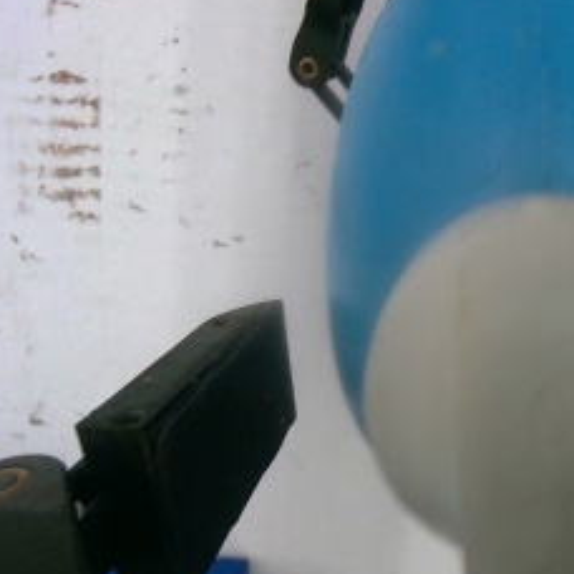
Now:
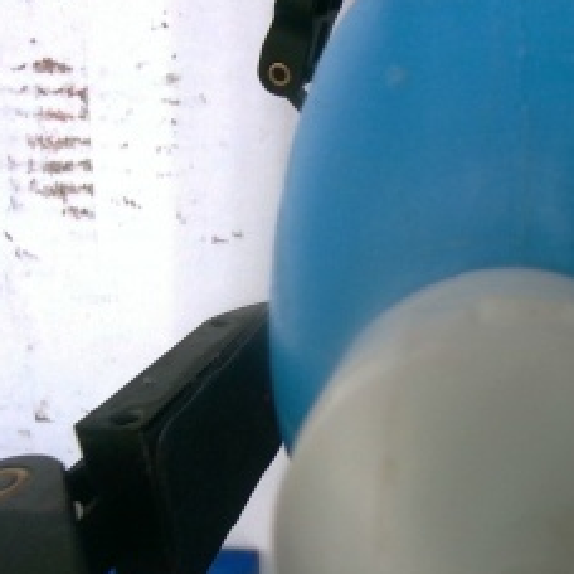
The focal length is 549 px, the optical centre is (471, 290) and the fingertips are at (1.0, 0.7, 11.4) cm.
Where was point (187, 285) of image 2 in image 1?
[187, 288]
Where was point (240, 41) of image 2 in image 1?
[247, 55]
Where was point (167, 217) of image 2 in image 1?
[170, 221]
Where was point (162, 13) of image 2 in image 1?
[174, 30]
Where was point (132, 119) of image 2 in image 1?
[141, 127]
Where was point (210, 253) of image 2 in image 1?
[210, 256]
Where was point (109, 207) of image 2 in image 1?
[115, 211]
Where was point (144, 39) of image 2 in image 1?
[156, 53]
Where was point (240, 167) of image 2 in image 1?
[242, 174]
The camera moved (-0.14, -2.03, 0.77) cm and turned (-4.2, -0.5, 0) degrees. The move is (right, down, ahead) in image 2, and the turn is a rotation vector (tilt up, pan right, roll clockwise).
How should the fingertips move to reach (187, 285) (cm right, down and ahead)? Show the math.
In image 1: (187, 288)
Lens distortion: small
With the camera's turn undone = (187, 288) rotated by (4.2, 0.5, 0) degrees = (192, 248)
Shift in y = 248 - 285 = -37 px
Pixels from centre = 248 - 290 = -42 px
Depth = (focal length × move down - pixels from centre × move ahead) / shift = (549 × (-2.03) - (-42) × 0.77) / (-37) = (-1114.47 - (-32.34)) / (-37) = -1082.13 / (-37) = 29.2 cm
Right of the camera = (x - centre x) × depth / focal length = (187 - 471) × 29.2 / 549 = -15.1 cm
Down from the camera = (y - centre y) × depth / focal length = (285 - 290) × 29.2 / 549 = -0.3 cm
Offset = (right, down, depth) - fingertips = (-15.1, -0.3, 29.2) - (1.0, 0.7, 11.4) = (-16.1, -1.0, 17.8) cm
Is that point where the fingertips would close? no
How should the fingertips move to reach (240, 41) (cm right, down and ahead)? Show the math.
In image 1: (247, 55)
Lens distortion: small
With the camera's turn undone = (247, 55) rotated by (4.2, 0.5, 0) degrees = (245, 7)
Shift in y = 7 - 41 = -34 px
Pixels from centre = 7 - 290 = -283 px
Depth = (focal length × move down - pixels from centre × move ahead) / shift = (549 × (-2.03) - (-283) × 0.77) / (-34) = (-1114.47 - (-217.91)) / (-34) = -896.56 / (-34) = 26.4 cm
Right of the camera = (x - centre x) × depth / focal length = (240 - 471) × 26.4 / 549 = -11.1 cm
Down from the camera = (y - centre y) × depth / focal length = (41 - 290) × 26.4 / 549 = -12.0 cm
Offset = (right, down, depth) - fingertips = (-11.1, -12.0, 26.4) - (1.0, 0.7, 11.4) = (-12.1, -12.7, 15.0) cm
Is that point where the fingertips would close? no
